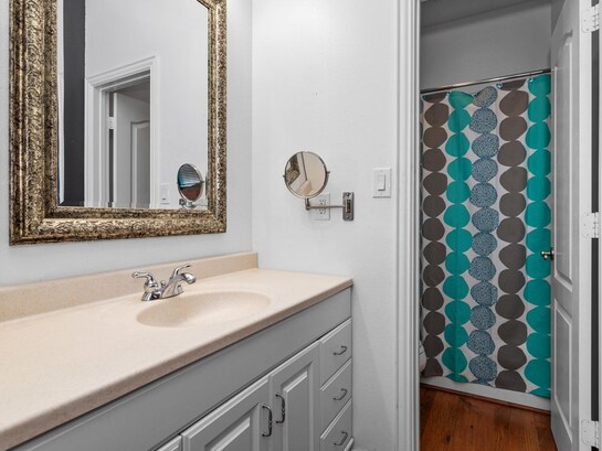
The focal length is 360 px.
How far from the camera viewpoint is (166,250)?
1370mm

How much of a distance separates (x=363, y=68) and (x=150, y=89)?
2.77 ft

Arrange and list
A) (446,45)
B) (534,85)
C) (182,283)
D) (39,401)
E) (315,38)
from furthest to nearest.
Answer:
(446,45), (534,85), (315,38), (182,283), (39,401)

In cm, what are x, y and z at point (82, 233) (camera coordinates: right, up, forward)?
(-65, -2, 110)

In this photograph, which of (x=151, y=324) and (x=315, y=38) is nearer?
(x=151, y=324)

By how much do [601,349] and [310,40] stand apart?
1637 millimetres

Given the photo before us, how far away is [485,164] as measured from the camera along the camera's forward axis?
6.96ft

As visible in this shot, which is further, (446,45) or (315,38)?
(446,45)

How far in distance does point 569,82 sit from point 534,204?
0.72 meters

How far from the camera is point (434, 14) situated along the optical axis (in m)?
2.30

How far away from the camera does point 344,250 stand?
1.57 metres

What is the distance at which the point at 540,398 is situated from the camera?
1986 millimetres

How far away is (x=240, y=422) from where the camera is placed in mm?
899

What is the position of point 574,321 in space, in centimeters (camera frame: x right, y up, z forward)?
(104, -36, 136)

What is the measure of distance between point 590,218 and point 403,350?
2.69 feet

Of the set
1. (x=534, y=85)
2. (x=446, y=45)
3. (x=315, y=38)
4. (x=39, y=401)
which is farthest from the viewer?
(x=446, y=45)

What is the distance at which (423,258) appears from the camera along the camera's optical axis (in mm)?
2291

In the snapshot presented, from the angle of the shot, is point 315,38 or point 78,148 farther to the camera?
point 315,38

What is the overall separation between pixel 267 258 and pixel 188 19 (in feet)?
3.52

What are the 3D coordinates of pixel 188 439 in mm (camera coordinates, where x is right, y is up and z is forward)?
(-229, -437, 754)

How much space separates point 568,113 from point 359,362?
1.36m

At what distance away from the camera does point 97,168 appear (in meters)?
1.17

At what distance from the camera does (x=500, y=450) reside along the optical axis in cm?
166
